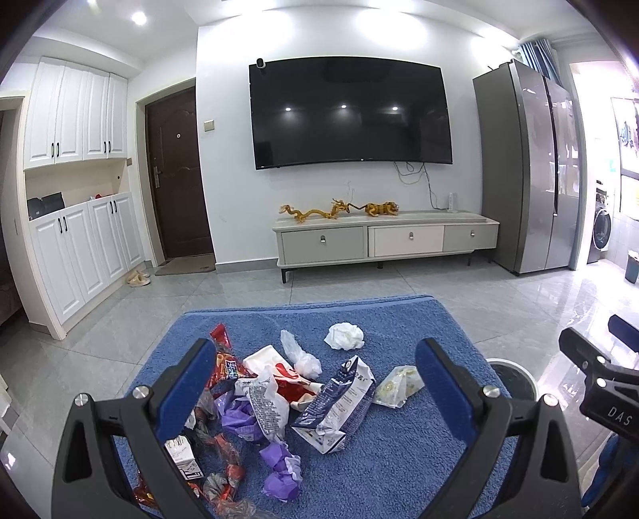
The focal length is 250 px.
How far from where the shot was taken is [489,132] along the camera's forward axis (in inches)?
57.74

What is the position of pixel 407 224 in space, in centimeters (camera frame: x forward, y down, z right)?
(163.4, -31.0, 64.3)

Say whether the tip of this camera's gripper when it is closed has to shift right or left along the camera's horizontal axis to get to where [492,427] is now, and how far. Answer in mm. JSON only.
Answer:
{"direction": "right", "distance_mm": 51}

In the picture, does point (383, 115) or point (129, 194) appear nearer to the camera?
point (383, 115)

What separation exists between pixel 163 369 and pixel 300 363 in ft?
0.835

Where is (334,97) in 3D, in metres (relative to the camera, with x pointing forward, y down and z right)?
(1.469, -1.254, 0.135)

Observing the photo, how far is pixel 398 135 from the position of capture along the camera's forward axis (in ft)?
5.206

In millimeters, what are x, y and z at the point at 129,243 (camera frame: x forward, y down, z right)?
(2060, -269, -2003)

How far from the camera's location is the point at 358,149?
1.632m

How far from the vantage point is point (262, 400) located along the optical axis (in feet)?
0.777

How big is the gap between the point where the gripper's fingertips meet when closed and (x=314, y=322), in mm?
352

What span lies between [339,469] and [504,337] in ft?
3.984

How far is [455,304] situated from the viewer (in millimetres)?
1312

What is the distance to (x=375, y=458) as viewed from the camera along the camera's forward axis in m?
0.210

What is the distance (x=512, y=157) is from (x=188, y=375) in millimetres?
2176

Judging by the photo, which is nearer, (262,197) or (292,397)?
(292,397)

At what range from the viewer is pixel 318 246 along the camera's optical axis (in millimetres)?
1658

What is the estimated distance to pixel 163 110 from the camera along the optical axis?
1.906 metres

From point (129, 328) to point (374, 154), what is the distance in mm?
2123

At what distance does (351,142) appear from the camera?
1.609m

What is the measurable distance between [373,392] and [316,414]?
0.094m

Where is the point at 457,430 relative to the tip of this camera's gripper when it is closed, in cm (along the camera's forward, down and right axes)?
(-7.0, 2.1, 4.9)

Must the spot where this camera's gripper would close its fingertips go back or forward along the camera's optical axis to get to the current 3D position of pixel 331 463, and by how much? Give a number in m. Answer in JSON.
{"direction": "forward", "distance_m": 0.080}

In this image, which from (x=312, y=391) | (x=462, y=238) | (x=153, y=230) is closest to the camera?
(x=312, y=391)

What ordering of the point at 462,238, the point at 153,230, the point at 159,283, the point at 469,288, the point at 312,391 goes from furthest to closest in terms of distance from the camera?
the point at 153,230, the point at 159,283, the point at 462,238, the point at 469,288, the point at 312,391

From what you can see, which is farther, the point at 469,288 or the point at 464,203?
the point at 464,203

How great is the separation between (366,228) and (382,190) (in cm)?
41.2
